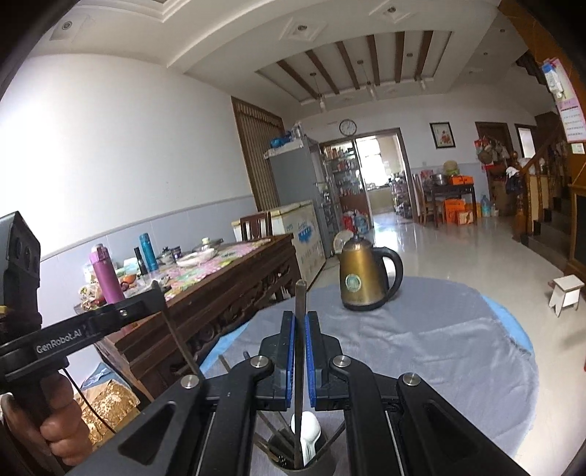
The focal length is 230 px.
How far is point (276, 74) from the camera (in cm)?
232.5
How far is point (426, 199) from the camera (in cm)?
384.5
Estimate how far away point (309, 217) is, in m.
2.644
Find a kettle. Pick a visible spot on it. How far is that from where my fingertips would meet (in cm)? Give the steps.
Where the fingertips would meet: pixel (298, 320), depth ≈ 12.9 cm
Kettle: pixel (365, 290), depth ≈ 64.5 cm
Forward = object depth - fingertip depth = 64.5 - 12.9 = 51.6 cm
Right of the fingertips ≈ 20.3 cm
Down from the fingertips ≈ 5.8 cm
Total distance = sqrt(forward^2 + right^2 + down^2) = sqrt(51.6^2 + 20.3^2 + 5.8^2) = 55.8 cm
